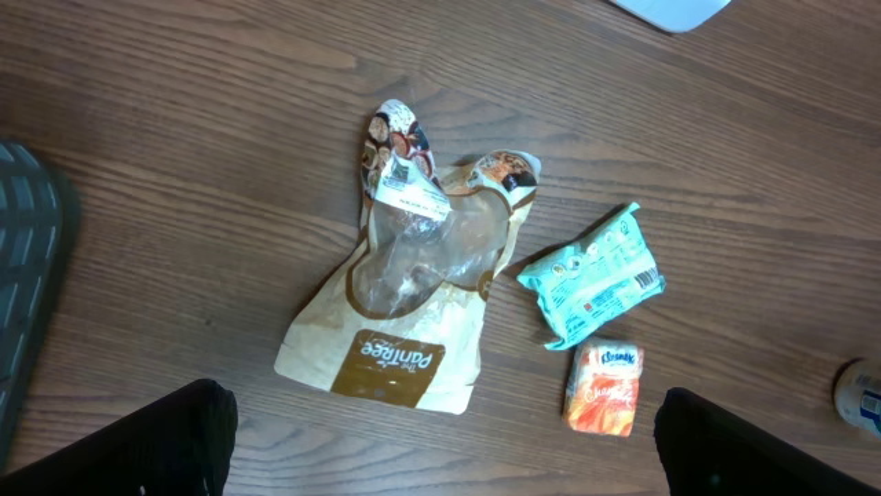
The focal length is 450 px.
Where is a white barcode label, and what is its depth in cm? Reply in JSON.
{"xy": [405, 190], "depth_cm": 29.0}
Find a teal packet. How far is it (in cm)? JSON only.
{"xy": [595, 277], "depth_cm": 35.2}
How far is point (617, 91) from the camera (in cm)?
37.1
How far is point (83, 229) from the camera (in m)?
0.310
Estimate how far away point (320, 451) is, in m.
0.351
